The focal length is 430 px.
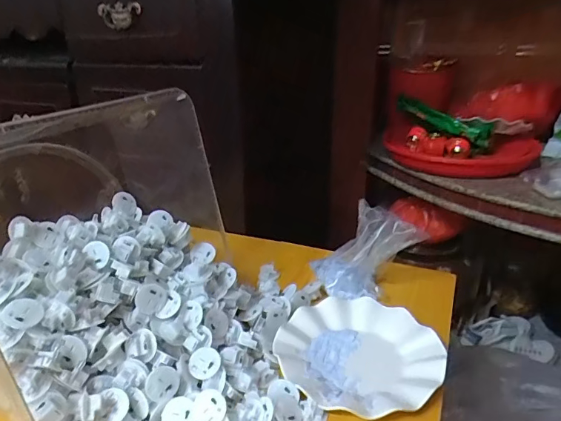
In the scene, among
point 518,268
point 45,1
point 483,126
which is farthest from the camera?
point 518,268

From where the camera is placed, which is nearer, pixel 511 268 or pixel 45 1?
pixel 45 1

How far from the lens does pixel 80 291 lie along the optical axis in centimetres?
46.3

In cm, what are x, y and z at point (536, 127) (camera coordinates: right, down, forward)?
(65.3, -21.0, 109.7)

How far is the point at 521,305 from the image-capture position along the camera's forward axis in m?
1.30

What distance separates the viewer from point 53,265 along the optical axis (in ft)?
1.50

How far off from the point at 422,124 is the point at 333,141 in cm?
27.8

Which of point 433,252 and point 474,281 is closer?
point 433,252

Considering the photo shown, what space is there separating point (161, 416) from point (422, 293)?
41.6cm

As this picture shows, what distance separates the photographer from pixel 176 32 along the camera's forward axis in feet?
2.56

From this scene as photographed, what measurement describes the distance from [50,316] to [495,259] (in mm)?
1148

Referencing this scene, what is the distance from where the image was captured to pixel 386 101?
1.03m

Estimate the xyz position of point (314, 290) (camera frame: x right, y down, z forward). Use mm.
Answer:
(49, 114, 617)

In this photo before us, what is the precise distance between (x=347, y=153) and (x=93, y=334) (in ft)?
3.34

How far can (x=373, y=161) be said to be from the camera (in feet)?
3.76

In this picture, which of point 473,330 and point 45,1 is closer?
point 45,1

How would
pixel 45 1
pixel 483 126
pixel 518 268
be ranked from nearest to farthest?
pixel 45 1 < pixel 483 126 < pixel 518 268

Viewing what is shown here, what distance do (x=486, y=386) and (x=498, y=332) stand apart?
0.934 feet

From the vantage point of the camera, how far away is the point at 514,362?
3.085 ft

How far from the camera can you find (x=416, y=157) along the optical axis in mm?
997

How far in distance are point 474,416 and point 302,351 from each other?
1.923 ft

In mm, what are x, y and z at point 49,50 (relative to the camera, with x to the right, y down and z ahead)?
(-481, -332, 897)

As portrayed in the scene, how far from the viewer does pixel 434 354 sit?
19.12 inches
